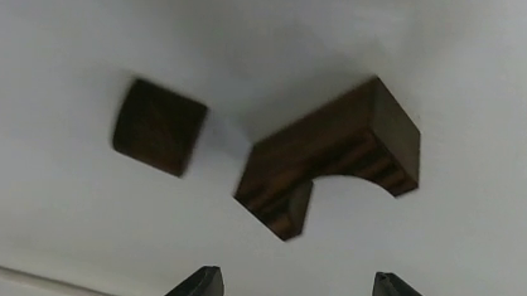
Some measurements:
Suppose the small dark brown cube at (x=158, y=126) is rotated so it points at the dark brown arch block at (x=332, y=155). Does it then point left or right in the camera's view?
Right
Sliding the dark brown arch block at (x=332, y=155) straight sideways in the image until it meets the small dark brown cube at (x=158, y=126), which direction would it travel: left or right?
Left
